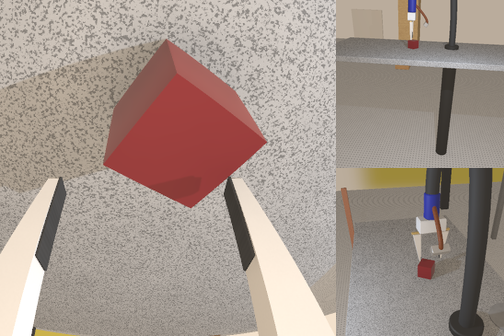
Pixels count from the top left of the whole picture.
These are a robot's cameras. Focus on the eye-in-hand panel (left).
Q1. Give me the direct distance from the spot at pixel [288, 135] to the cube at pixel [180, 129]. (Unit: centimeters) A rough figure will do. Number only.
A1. 10

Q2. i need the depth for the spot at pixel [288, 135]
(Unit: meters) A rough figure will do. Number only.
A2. 0.17

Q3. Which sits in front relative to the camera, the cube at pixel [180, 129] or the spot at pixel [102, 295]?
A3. cube at pixel [180, 129]

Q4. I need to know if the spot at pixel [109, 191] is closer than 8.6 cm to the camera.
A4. no

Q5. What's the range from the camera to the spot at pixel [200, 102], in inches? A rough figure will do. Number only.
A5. 4

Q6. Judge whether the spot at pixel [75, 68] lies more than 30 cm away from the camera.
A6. no

